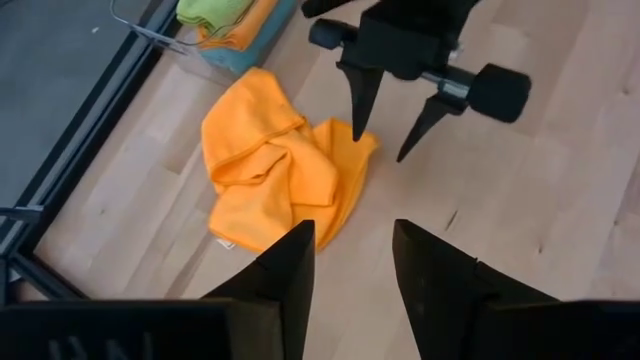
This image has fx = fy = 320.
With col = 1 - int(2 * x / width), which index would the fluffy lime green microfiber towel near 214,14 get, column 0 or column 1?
column 1
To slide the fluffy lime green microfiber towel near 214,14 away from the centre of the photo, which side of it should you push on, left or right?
right
